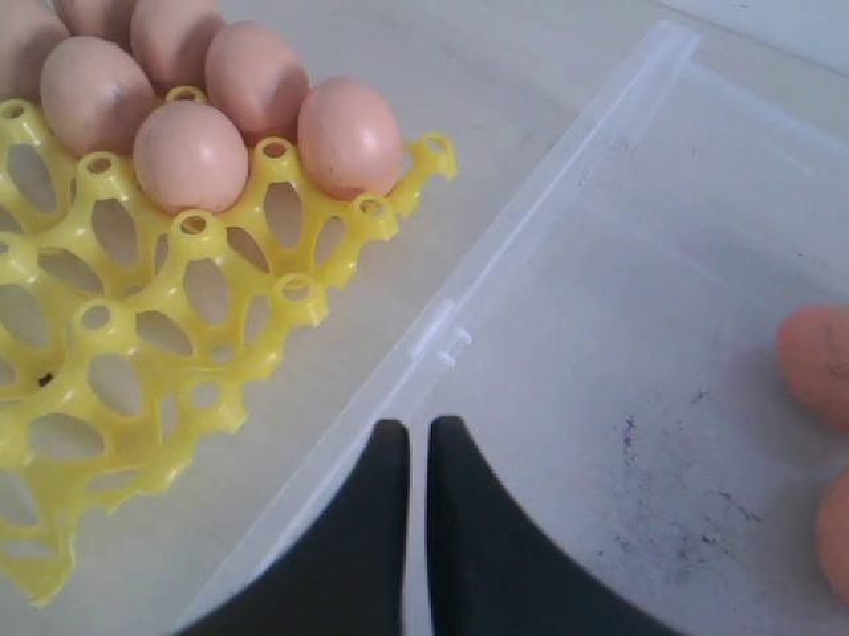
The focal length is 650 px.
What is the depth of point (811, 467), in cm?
26.6
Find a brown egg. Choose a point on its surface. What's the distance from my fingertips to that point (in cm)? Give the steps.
Where the fingertips would meet: pixel (418, 463), depth: about 12.0 cm
Brown egg: pixel (98, 98), depth: about 25.3 cm
Ahead = object depth - fingertip depth = 25.3 - 12.0 = 13.3 cm
Right of the fingertips: about -12.3 cm
Down from the fingertips: about -10.6 cm
Straight-line distance = sqrt(ahead^2 + right^2 + down^2) = sqrt(13.3^2 + (-12.3)^2 + (-10.6)^2) = 21.0 cm
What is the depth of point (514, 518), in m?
0.083
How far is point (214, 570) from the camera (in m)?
0.233
